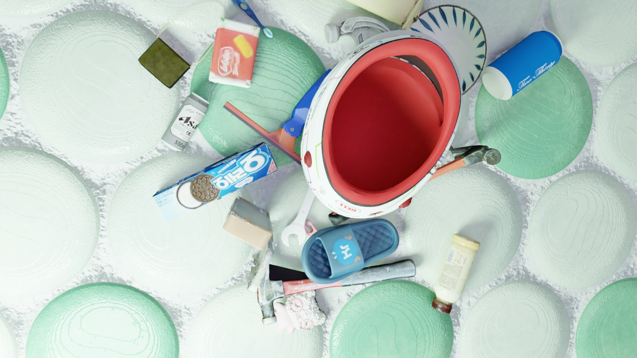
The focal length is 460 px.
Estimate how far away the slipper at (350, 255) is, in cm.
88.0
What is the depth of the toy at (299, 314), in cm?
90.9
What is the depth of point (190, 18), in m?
0.817
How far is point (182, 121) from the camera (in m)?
0.809
